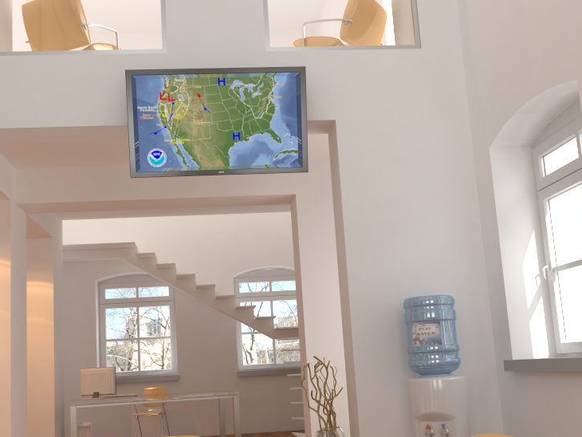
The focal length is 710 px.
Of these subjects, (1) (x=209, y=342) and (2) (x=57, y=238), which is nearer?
(2) (x=57, y=238)

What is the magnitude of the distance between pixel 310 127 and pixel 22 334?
4194 mm

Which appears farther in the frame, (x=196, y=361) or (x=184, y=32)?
(x=196, y=361)

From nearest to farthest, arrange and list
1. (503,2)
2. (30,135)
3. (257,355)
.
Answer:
(503,2), (30,135), (257,355)

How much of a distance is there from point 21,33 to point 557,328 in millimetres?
4734

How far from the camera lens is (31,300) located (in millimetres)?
9505

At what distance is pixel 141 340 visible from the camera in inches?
530

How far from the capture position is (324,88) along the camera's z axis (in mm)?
5851

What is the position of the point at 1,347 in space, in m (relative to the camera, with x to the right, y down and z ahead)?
(-3.04, 1.35, 7.22)

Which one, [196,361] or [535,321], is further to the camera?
[196,361]

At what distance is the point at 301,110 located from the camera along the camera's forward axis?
5.58m

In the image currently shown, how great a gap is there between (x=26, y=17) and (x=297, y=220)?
3.67 metres

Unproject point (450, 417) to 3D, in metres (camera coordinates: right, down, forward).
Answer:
(1.12, 1.40, 4.96)

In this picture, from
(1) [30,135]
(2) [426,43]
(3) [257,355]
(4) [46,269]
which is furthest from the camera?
(3) [257,355]

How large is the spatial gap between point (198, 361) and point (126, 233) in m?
2.47

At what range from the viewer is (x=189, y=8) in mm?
5852

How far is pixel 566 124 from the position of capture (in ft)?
16.8

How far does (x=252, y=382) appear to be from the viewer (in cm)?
1151

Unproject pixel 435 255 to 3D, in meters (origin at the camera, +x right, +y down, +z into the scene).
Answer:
(1.15, 0.30, 5.67)

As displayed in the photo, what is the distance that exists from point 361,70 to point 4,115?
2.88 meters

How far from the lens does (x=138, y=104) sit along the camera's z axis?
213 inches

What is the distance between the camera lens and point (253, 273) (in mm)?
12257

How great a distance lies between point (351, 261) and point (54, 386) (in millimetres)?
5582
